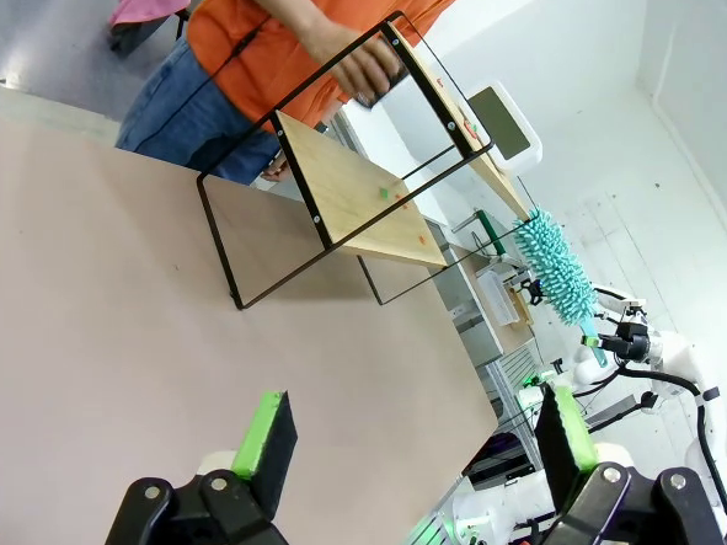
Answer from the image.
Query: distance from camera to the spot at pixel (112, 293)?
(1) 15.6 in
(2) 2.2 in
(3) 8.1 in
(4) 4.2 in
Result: 1
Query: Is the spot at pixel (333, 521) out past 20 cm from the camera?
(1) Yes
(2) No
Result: 1
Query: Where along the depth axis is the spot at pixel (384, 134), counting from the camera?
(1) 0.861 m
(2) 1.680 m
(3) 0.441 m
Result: 2
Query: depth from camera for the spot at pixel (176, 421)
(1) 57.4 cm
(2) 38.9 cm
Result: 2
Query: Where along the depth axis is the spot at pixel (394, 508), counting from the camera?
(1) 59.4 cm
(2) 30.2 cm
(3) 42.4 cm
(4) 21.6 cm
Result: 1
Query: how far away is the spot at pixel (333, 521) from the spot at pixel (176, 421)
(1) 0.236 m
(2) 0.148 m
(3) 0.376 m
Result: 1
